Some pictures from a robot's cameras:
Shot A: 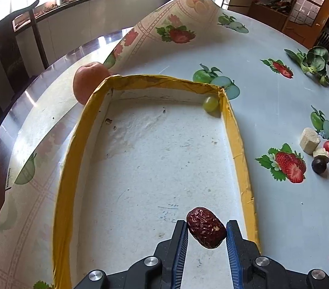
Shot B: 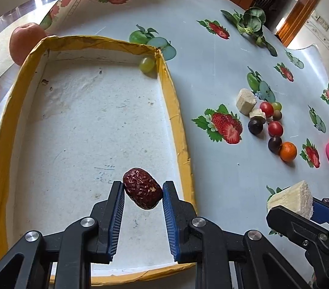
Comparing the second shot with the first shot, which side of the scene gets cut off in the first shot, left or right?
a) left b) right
b)
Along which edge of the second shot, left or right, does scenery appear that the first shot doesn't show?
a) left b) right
b)
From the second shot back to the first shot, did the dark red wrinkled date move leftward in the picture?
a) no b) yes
a)
